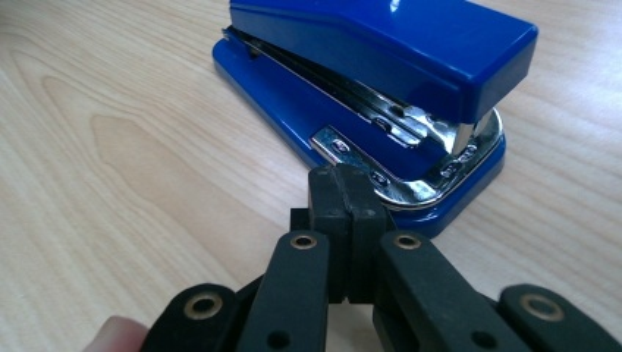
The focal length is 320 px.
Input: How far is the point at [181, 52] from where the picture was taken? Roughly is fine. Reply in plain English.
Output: It's about 0.18 m away.
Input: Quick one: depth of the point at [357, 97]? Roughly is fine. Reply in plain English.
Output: Roughly 0.12 m from the viewpoint.
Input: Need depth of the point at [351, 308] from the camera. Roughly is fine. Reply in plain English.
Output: About 0.08 m.
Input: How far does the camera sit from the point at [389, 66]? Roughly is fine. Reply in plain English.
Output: It's roughly 0.07 m from the lens.
